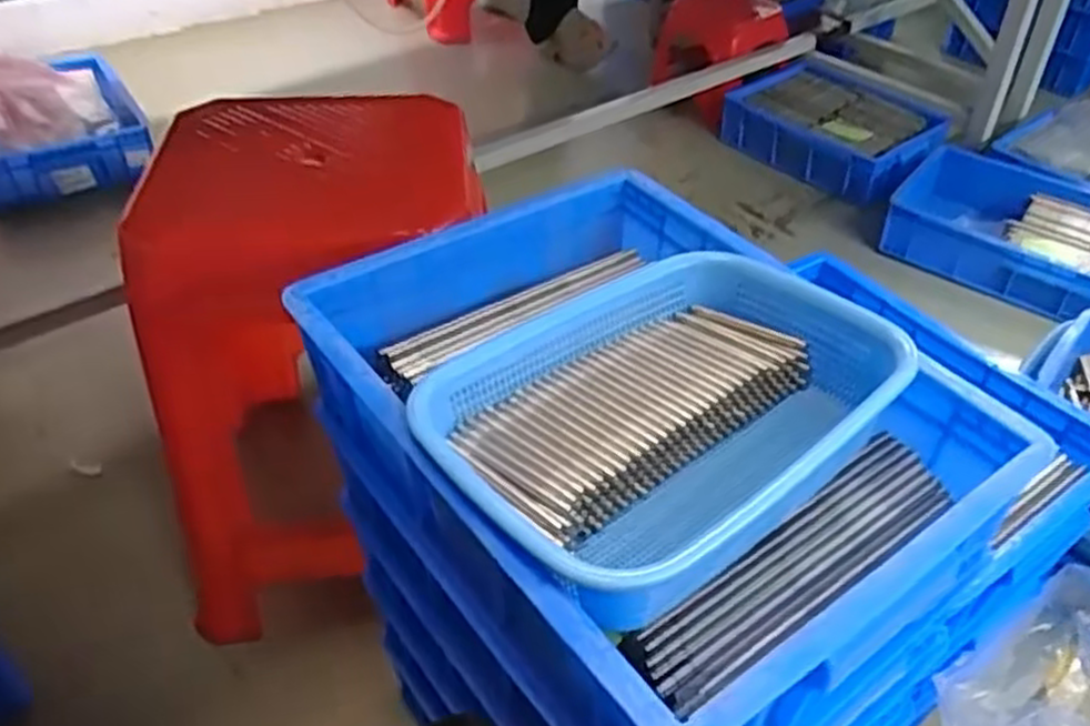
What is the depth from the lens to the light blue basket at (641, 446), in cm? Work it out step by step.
Opposite edges: (510, 539), (820, 286)
True span parallel to the image plane ≈ 25.0 cm
Span in the image = √((820 - 510)² + (539 - 286)²) = 400 px
Focal length ≈ 850 px
Distance = focal length · true span / span in the image = 850 · 25.0 / 400 = 53.1 cm
